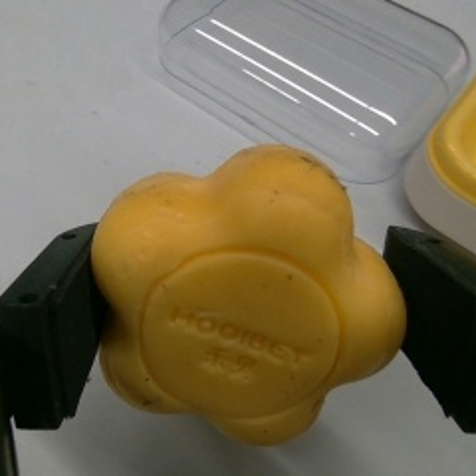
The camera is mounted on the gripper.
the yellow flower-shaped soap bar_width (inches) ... 2
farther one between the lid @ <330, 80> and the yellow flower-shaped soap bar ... lid
